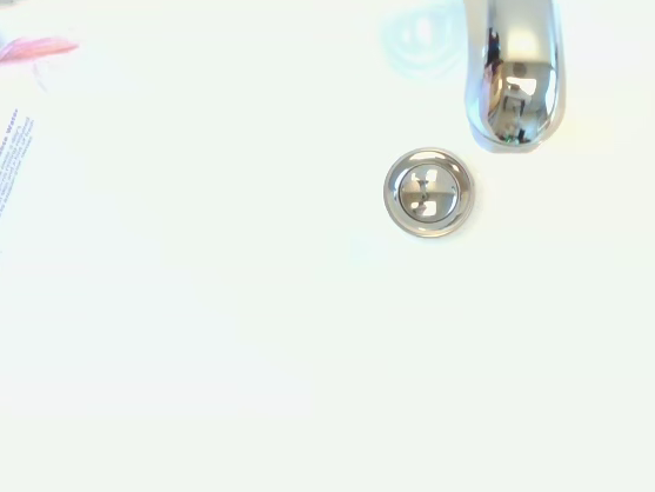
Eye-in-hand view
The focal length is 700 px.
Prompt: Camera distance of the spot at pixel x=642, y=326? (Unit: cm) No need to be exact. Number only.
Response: 42

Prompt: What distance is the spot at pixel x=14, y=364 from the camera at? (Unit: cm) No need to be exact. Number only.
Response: 44

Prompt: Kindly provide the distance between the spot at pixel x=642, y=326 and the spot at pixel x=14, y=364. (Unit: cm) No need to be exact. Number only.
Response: 38

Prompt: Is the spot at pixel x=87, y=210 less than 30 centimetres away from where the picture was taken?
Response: no

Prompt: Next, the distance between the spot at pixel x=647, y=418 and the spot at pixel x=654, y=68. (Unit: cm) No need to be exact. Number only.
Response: 21

